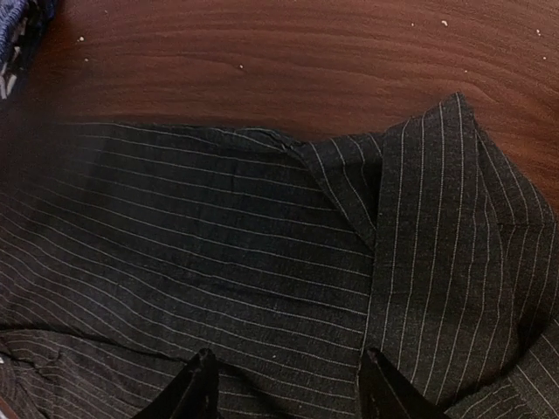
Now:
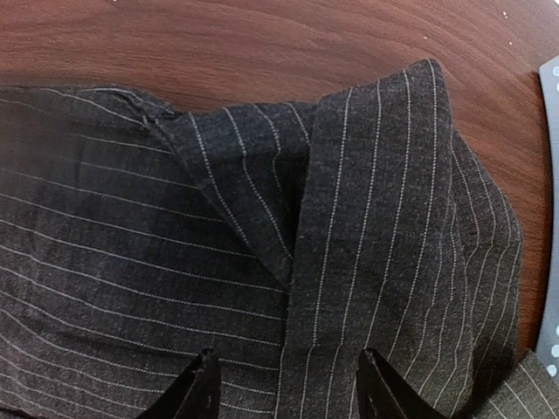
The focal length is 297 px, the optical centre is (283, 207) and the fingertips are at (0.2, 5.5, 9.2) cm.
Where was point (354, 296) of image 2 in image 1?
[417, 255]
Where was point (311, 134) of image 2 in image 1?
[382, 151]
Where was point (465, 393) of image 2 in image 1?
[511, 345]
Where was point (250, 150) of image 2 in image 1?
[347, 161]
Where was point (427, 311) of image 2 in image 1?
[469, 266]
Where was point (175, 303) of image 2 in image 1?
[300, 262]
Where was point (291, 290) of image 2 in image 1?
[375, 251]
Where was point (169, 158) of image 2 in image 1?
[296, 171]
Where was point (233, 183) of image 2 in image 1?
[338, 182]
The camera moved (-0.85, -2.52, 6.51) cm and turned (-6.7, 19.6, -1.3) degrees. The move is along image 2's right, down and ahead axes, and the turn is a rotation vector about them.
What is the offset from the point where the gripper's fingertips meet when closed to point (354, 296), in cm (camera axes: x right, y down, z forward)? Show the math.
In image 1: (417, 255)
Lens distortion: significant, but it mostly cancels in the depth
Corrected for the turn = (417, 255) rotated by (6.7, -19.6, 1.3) degrees = (306, 219)
Parallax in y = 219 - 296 = -77 px
Pixels from centre = 219 - 207 = 12 px
Depth = (focal length * move down - pixels from centre * move ahead) / parallax = (297 * (-2.52) - 12 * 6.51) / (-77) = (-748.44 - 78.12) / (-77) = -826.56 / (-77) = 10.7 cm
Right of the camera ~ 2.7 cm
Down from the camera ~ 3.4 cm
Offset = (right, down, depth) - fingertips = (2.7, 3.4, 10.7) - (0.2, 5.5, 9.2) = (2.5, -2.1, 1.5) cm
Would closing now pinch that exact spot? no
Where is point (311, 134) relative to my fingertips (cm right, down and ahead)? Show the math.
In image 1: (382, 151)
Lens distortion: too large to triangulate
Estimated depth ~ 9.9 cm
Right of the camera = (x - centre x) * depth / focal length = (311 - 283) * 9.9 / 297 = 0.9 cm
Down from the camera = (y - centre y) * depth / focal length = (134 - 207) * 9.9 / 297 = -2.4 cm
Offset = (right, down, depth) - fingertips = (0.9, -2.4, 9.9) - (0.2, 5.5, 9.2) = (0.7, -7.9, 0.7) cm
Would closing now pinch that exact spot? no
